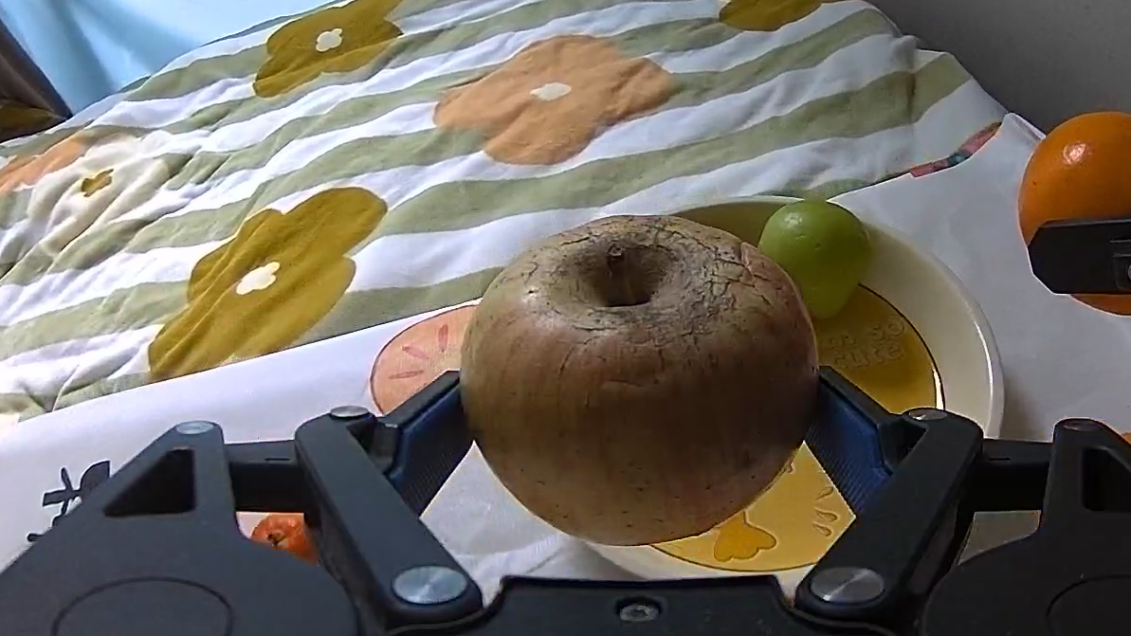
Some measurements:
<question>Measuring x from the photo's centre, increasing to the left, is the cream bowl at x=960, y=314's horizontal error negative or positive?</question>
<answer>negative</answer>
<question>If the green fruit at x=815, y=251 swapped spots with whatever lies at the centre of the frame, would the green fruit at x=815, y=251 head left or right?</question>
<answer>left</answer>
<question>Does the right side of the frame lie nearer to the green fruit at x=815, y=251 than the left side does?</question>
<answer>yes</answer>
